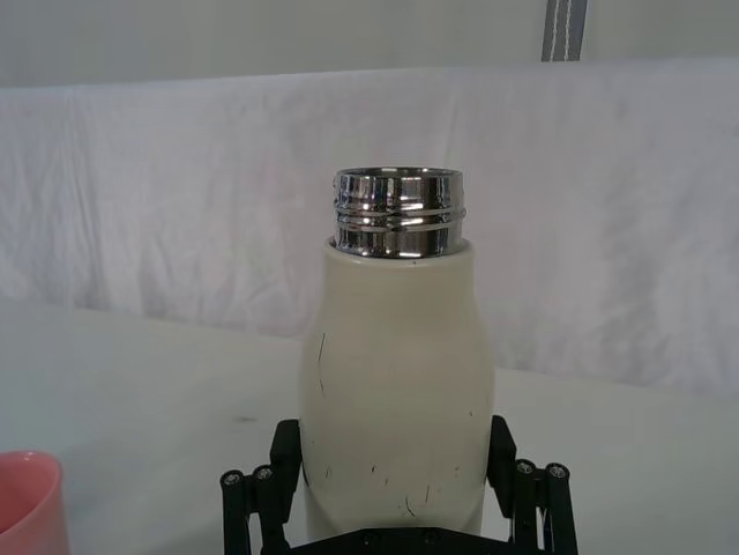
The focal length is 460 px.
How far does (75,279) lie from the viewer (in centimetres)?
72.7

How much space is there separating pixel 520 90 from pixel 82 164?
0.606 meters

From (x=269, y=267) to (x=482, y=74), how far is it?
35.0 centimetres

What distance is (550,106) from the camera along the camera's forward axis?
46.0 centimetres

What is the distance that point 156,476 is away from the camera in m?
0.332

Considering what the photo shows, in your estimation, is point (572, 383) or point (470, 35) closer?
point (572, 383)

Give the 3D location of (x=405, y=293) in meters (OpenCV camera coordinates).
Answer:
(0.009, 0.002, 0.132)

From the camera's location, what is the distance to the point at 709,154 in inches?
17.07

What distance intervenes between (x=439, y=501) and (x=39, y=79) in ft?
3.845

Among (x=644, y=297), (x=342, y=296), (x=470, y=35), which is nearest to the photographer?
(x=342, y=296)

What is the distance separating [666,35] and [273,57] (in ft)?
1.957

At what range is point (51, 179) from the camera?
2.235ft

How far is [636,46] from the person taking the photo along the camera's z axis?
615mm

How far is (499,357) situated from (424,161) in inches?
9.89

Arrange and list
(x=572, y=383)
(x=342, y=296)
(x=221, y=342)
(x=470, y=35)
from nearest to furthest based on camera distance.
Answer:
(x=342, y=296) < (x=572, y=383) < (x=221, y=342) < (x=470, y=35)

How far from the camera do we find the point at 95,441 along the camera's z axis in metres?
0.370

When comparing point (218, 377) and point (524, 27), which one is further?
point (524, 27)

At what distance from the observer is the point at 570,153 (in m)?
0.466

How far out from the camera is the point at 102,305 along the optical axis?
726 mm

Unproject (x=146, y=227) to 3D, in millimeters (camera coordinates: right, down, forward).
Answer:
(-329, -83, 656)

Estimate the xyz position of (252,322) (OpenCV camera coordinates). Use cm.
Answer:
(-17.2, 5.3, 64.9)

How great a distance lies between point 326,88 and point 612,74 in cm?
30.0

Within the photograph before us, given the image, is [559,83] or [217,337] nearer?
[559,83]
